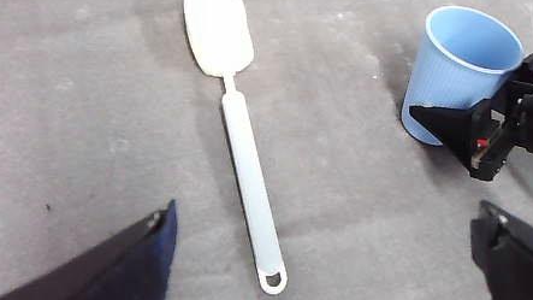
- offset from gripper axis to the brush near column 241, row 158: 6.6 cm left, 11.0 cm down
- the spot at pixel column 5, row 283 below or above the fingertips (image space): below
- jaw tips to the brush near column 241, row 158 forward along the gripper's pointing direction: 26.5 cm
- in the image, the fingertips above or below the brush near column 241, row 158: below
